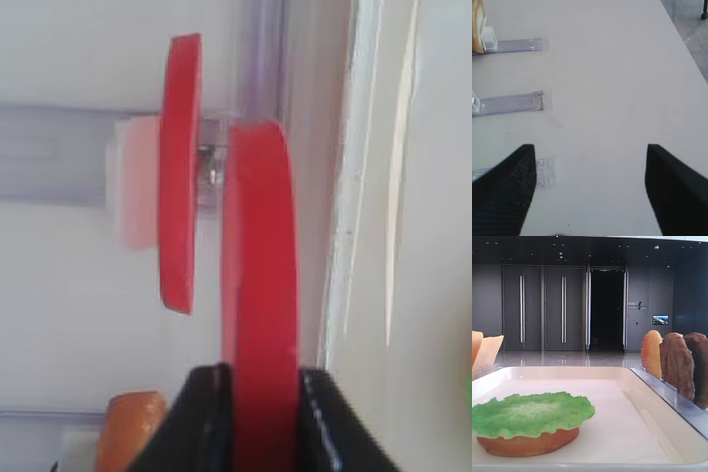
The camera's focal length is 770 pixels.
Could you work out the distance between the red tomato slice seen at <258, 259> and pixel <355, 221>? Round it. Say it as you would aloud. eighteen centimetres
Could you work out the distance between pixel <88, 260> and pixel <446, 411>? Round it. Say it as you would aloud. fifteen centimetres
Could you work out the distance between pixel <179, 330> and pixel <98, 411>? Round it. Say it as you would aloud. five centimetres
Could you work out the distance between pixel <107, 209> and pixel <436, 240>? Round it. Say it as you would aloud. twelve centimetres
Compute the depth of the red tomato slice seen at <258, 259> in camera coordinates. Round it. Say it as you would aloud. ten centimetres
